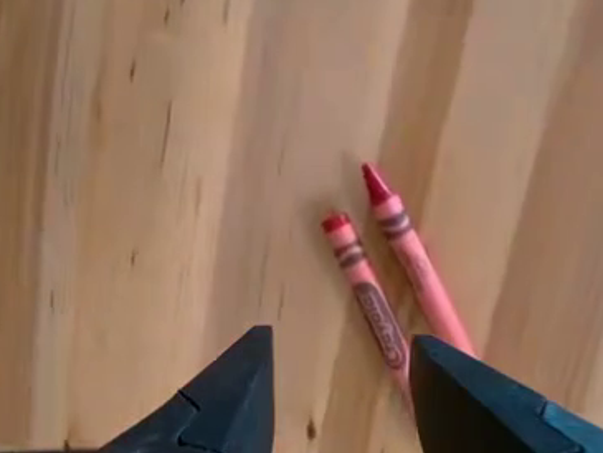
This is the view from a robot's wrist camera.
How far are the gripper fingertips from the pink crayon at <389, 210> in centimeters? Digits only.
5.8
